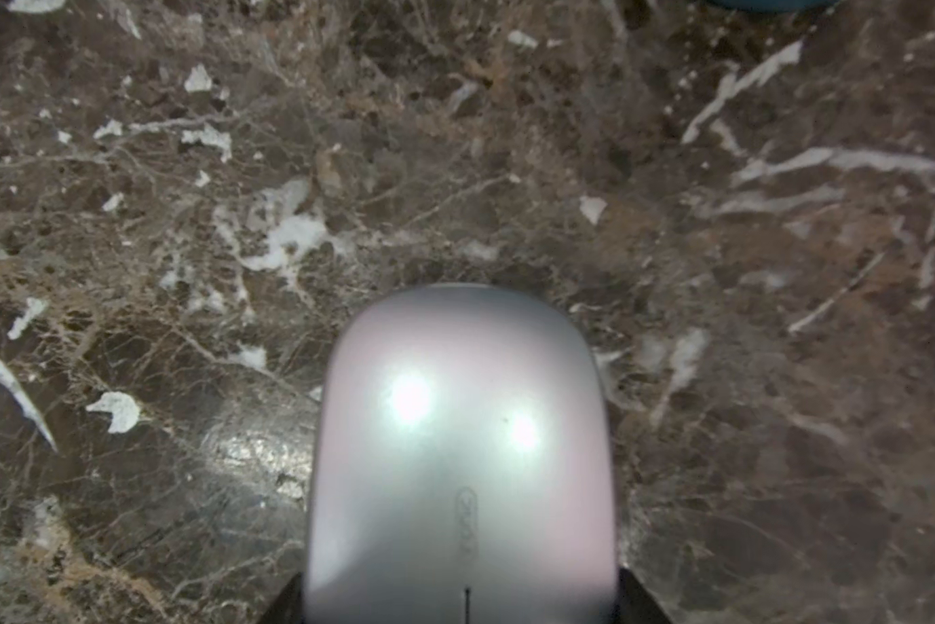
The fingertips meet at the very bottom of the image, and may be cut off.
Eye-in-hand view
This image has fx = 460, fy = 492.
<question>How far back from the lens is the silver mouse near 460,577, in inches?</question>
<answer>Roughly 3.2 in.</answer>
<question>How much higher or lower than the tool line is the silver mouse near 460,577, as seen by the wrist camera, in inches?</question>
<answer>0.7 in up.</answer>
